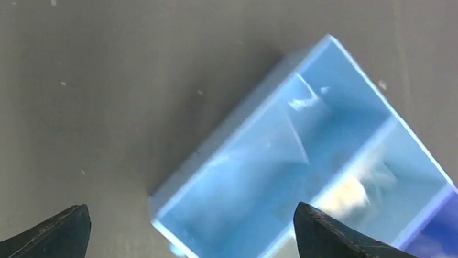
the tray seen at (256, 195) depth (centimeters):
31
